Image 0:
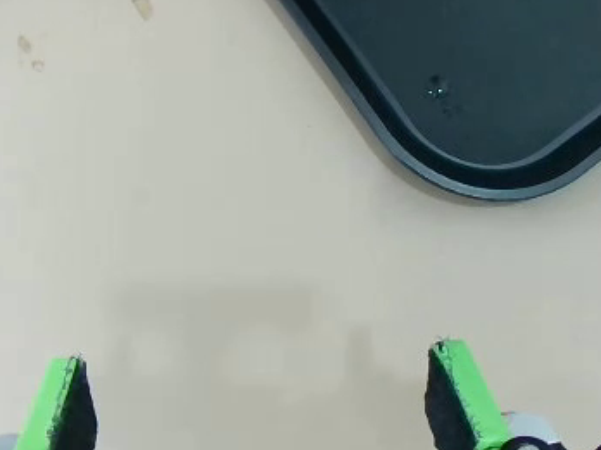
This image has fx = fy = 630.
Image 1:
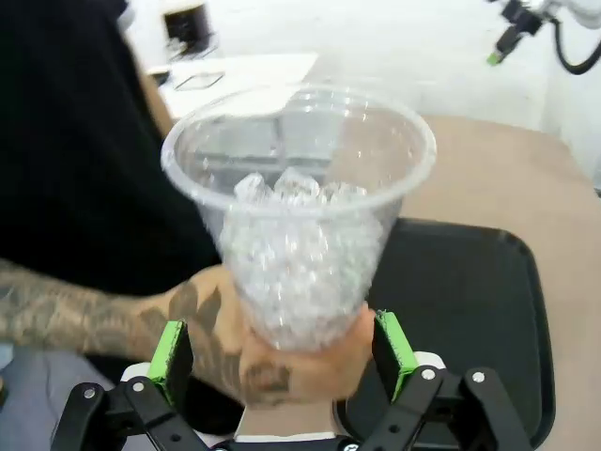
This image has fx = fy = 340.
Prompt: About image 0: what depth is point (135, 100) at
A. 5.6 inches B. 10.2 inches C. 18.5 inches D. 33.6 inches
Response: B

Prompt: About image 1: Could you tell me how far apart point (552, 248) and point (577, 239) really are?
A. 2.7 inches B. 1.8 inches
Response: A

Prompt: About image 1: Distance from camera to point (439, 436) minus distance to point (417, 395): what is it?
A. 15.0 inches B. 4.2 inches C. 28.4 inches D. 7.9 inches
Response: D

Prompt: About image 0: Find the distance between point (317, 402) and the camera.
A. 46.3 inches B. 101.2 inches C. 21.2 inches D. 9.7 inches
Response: D

